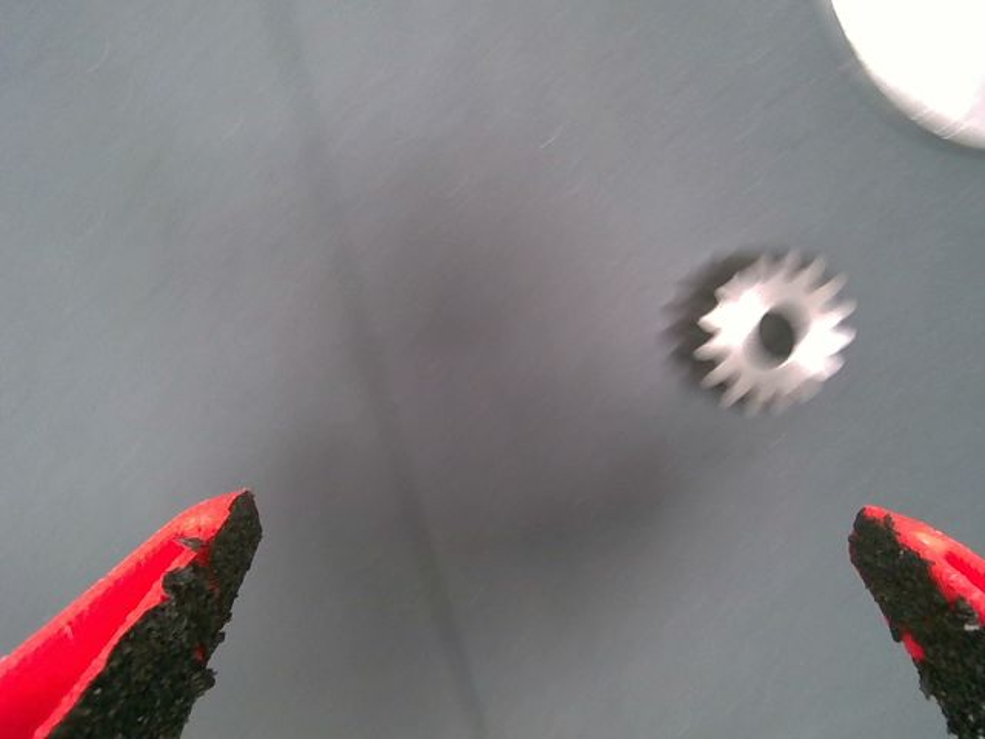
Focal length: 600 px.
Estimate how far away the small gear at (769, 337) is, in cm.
15.8
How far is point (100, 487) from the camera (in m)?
0.167
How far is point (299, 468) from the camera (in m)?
0.173
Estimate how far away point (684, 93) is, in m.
0.160
